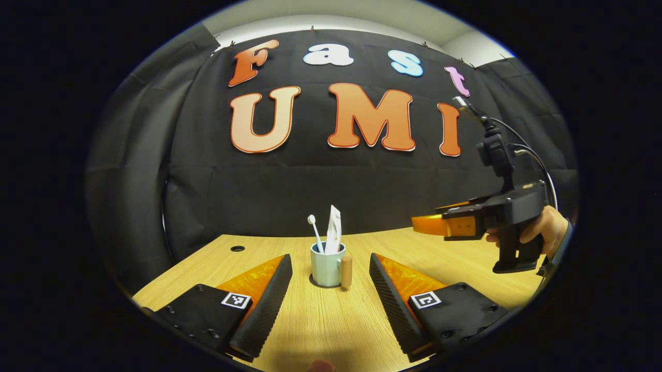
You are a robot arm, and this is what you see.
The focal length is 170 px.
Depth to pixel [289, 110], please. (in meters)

roughly 0.587 m

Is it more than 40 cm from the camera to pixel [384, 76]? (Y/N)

Y

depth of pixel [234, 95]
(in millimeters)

roughly 547 mm

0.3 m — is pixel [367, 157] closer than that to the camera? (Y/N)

N

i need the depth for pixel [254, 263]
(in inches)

roughly 17.3 in

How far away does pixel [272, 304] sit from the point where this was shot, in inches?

roughly 3.3 in

